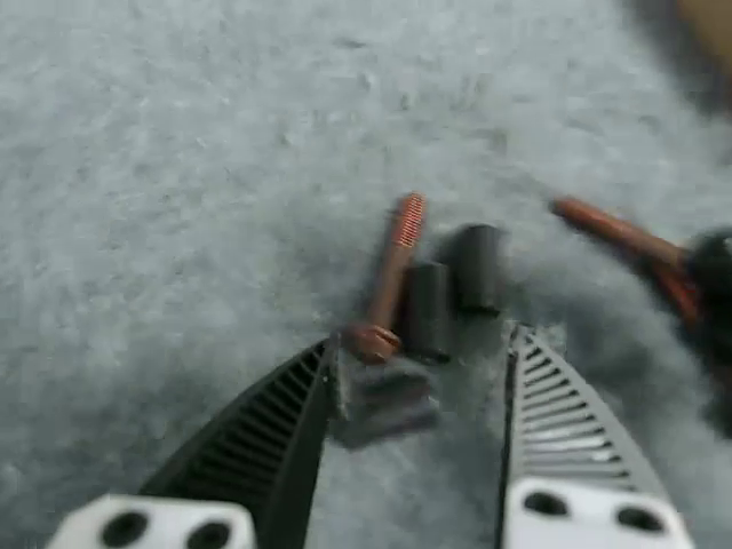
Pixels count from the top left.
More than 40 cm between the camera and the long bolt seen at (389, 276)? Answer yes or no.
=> No
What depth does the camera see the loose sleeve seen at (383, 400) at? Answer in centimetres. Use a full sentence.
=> The z-distance from the camera to the loose sleeve seen at (383, 400) is 17.8 cm.
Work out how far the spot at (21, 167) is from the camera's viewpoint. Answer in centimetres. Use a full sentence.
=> The distance between the lens and the spot at (21, 167) is 23.4 cm.
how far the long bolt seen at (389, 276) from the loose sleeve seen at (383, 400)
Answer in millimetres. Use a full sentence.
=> From the long bolt seen at (389, 276) to the loose sleeve seen at (383, 400) it is 48 mm.
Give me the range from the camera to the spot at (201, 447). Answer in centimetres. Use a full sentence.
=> The camera is separated from the spot at (201, 447) by 9.1 cm.
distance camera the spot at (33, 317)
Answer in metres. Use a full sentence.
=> The z-distance from the camera to the spot at (33, 317) is 0.202 m.
